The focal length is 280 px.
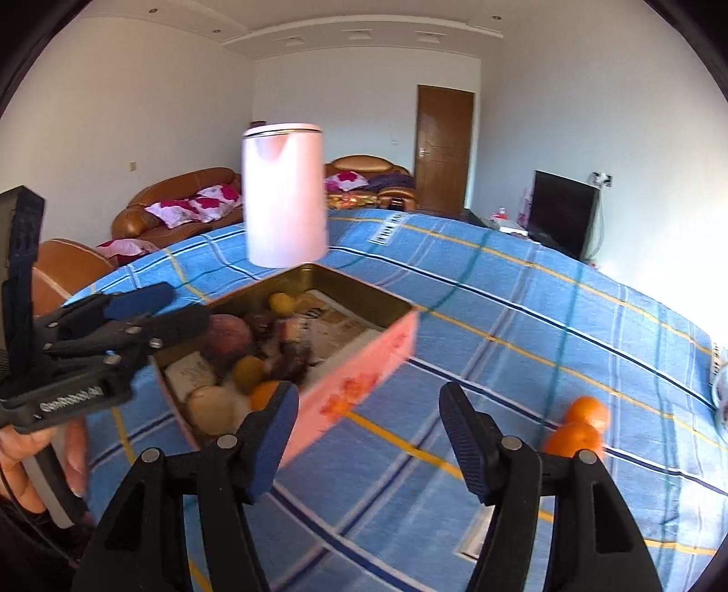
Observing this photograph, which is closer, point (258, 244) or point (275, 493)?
point (275, 493)

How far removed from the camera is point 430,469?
15.4cm

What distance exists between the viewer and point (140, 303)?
15.3cm

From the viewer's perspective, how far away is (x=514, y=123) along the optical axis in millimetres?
2152

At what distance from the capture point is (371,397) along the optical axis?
0.688 ft

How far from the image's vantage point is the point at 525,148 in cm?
203.4

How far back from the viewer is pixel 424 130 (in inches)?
138.01

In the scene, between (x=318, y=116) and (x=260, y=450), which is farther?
(x=318, y=116)

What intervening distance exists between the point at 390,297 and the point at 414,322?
0.035 metres

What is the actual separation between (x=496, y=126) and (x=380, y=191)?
5.863 ft

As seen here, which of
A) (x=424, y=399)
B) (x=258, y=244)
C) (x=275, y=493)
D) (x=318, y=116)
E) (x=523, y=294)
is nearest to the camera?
(x=275, y=493)

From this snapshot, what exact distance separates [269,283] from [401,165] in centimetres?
418.7

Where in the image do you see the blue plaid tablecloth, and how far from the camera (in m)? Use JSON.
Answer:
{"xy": [523, 319], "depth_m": 0.299}

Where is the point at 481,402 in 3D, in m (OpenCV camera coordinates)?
(0.090, 0.070, 0.201)

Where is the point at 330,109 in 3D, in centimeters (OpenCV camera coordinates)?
(-54.8, -302.3, 333.0)

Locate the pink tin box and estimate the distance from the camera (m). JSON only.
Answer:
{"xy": [364, 369], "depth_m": 0.192}

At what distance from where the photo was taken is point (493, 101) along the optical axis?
8.445 ft

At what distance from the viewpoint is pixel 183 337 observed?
0.121m

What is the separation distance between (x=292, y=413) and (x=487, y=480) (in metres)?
0.075
